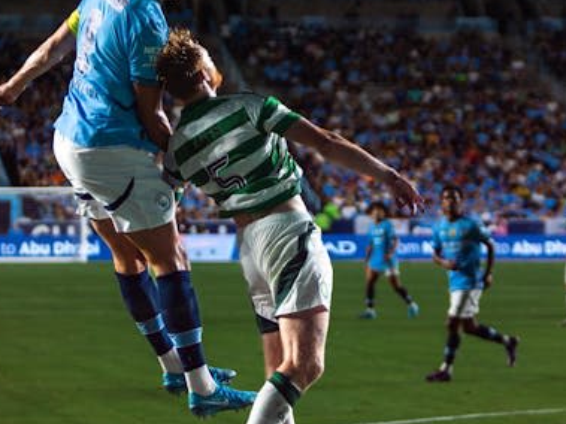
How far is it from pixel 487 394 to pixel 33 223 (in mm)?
34257

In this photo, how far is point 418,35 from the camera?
7028 centimetres

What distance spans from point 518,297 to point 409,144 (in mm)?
23154

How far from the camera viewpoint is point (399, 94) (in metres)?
66.2

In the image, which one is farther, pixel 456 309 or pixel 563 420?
pixel 456 309

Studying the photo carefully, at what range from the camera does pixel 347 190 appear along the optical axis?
6006 centimetres

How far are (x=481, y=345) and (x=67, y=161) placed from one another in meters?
20.8

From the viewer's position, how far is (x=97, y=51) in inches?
360

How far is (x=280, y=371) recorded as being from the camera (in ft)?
30.2

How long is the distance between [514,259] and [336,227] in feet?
19.2

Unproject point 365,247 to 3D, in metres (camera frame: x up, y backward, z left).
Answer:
(-1.12, -56.57, -2.62)

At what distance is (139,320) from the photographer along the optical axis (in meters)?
9.92

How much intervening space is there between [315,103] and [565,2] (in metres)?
15.2

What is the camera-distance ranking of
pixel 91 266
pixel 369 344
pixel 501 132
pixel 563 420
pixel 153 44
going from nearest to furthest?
pixel 153 44, pixel 563 420, pixel 369 344, pixel 91 266, pixel 501 132

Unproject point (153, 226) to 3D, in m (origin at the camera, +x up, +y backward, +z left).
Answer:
(-0.07, -9.40, 0.69)

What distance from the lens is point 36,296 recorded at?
39.8 meters

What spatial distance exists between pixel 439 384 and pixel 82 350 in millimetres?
6849

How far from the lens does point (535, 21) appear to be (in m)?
72.0

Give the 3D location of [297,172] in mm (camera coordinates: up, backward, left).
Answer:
(212, -9506, -80)

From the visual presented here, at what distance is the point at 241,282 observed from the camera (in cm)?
4483

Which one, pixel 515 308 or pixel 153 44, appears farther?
pixel 515 308

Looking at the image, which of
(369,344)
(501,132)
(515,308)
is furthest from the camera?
(501,132)
